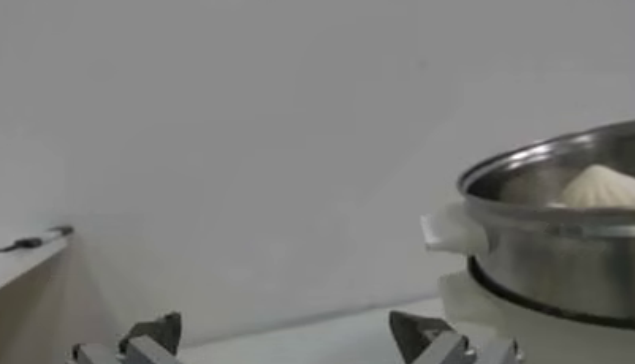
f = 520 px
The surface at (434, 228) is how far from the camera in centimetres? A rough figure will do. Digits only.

43

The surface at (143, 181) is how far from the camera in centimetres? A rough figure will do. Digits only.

72

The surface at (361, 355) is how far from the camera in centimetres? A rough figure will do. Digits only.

64

